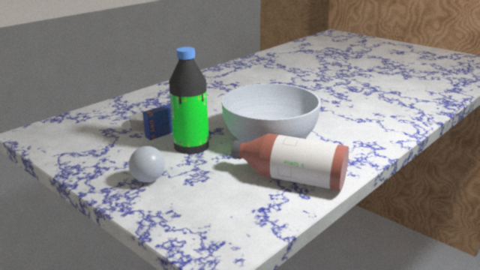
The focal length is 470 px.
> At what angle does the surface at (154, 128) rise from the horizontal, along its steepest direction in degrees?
90°
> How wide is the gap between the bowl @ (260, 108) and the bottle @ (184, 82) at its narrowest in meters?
0.03 m
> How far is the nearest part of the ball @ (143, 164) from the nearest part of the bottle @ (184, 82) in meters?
0.07 m
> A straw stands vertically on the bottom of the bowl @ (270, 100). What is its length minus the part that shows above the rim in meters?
0.07 m
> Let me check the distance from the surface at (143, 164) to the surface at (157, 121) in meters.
0.18 m
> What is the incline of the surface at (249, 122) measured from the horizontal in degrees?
88°
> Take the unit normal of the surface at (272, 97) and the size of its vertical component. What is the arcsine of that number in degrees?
12°
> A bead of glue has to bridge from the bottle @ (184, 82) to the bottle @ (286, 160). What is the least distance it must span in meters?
0.08 m
